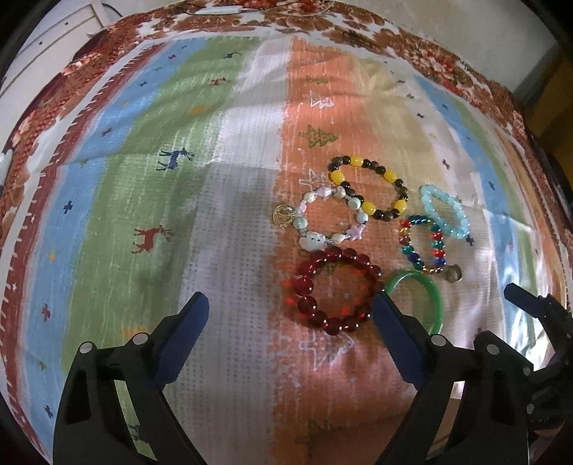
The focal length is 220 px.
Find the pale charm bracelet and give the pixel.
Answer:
(324, 218)

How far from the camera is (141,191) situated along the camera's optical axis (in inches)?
6.44

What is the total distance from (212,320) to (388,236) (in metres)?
0.16

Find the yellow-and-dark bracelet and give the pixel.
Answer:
(369, 188)

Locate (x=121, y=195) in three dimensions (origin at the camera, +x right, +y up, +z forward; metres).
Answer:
(-0.157, 0.038, 0.158)

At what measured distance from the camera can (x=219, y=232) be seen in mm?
163

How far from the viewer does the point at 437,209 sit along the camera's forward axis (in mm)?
212

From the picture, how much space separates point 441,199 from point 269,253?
21.3cm

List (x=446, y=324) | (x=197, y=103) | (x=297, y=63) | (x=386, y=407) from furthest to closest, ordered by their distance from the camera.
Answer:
1. (x=297, y=63)
2. (x=197, y=103)
3. (x=446, y=324)
4. (x=386, y=407)

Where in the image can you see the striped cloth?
(222, 200)

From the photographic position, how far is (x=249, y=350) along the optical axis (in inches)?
5.22

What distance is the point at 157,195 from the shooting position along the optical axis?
16.5 cm

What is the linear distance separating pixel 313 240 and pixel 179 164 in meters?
0.14

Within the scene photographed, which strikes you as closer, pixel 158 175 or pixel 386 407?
pixel 386 407

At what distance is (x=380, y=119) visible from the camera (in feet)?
0.85

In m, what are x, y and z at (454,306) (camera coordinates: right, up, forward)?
(0.169, -0.072, 0.171)

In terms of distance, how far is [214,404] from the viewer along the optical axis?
111 millimetres

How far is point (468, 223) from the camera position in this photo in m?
0.21

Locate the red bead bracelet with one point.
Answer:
[333,292]

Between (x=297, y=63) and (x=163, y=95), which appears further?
(x=297, y=63)

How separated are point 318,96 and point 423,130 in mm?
172
